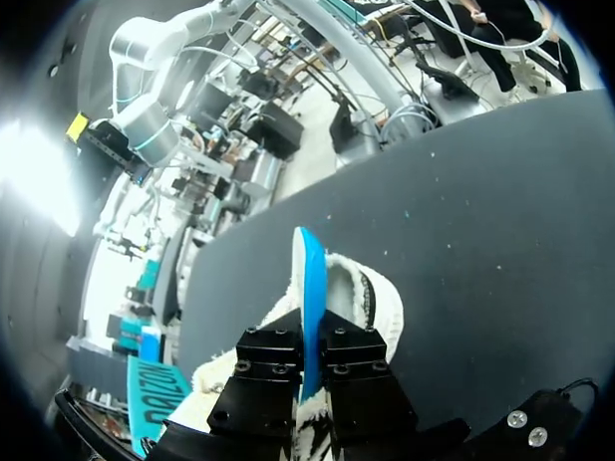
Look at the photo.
- From where this photo was taken, how far away is the shoe seen at <379, 303>? Give it in inches. Roughly is fine. Number only.
= 5
- How big is the depth gap between the point at <398, 314> and the blue insole seen at <308, 270>? Give it in inches. Roughly is fine. Number only.
= 1
- The point at <468, 260> or the point at <132, 269>, farther from camera?
= point at <132, 269>
- Looking at this photo, is the point at <273, 197> or the point at <264, 359> farther from where the picture was taken?
= point at <273, 197>
- How far does the point at <346, 331> lie from the point of view of this shot? Give it in inches. Roughly is fine. Number only.
= 3
- If I'm looking through this camera, how far away is the point at <393, 355>? Give it in inches. Roughly is fine. Number only.
= 5
- What distance separates the shoe seen at <379, 303> from the blue insole seen at <308, 270>? Give it in inches. Roughly is fine. Number only.
= 2
